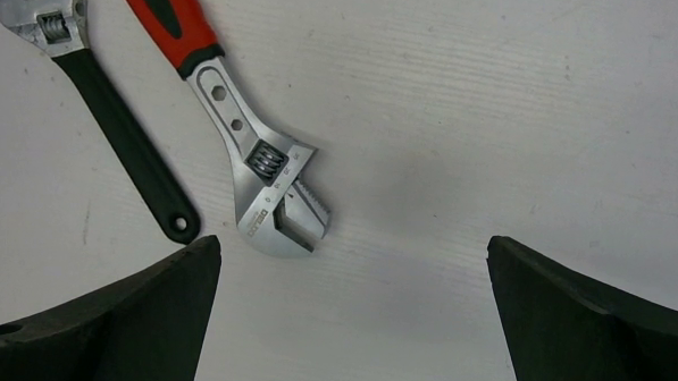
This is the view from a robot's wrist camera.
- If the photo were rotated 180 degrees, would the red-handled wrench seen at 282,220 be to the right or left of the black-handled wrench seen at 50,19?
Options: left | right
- left
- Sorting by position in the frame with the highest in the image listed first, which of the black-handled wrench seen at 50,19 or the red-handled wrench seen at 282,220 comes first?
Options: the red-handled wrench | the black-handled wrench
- the black-handled wrench
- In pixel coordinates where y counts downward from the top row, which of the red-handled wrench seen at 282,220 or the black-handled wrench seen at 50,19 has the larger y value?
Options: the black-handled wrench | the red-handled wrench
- the red-handled wrench
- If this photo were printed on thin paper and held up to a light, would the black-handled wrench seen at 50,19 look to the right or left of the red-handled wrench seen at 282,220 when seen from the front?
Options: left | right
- left
